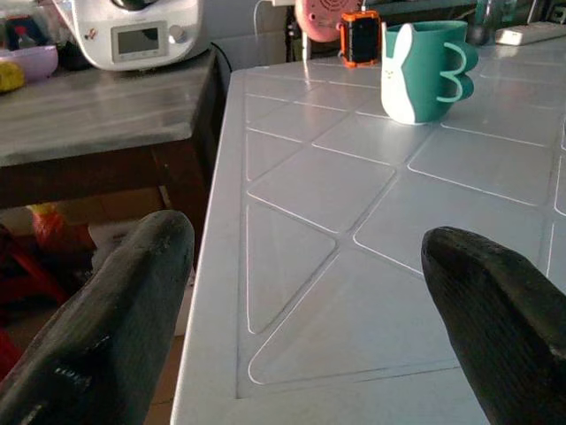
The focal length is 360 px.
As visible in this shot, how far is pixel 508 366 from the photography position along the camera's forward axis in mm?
66

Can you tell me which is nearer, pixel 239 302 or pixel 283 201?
pixel 239 302

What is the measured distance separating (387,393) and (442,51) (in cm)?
30.9

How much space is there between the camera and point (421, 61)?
13.40 inches

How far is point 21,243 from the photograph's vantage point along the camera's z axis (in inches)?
38.57

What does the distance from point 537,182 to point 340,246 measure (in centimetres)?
16.6

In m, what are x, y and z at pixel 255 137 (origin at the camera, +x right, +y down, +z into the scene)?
(-0.036, -0.084, 0.410)

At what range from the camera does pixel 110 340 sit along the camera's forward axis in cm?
5.7

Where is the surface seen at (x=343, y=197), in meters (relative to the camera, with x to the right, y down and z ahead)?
(0.044, -0.010, 0.278)

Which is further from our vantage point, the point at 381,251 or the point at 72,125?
the point at 72,125

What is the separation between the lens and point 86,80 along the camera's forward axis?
0.804 m

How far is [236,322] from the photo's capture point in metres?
0.186

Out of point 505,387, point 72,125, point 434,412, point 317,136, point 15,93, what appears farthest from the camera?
point 15,93

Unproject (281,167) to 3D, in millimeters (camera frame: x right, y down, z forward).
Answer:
(-4, -40, 337)

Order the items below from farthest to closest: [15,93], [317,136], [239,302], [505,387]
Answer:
[15,93], [317,136], [239,302], [505,387]

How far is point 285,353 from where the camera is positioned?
0.547ft

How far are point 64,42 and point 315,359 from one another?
3.584 ft

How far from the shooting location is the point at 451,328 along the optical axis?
0.283ft

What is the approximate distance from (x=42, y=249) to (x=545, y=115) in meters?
1.246

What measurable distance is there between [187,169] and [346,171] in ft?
0.927

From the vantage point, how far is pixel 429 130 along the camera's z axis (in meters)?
0.370

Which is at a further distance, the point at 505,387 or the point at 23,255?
the point at 23,255

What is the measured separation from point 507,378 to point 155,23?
35.07 inches
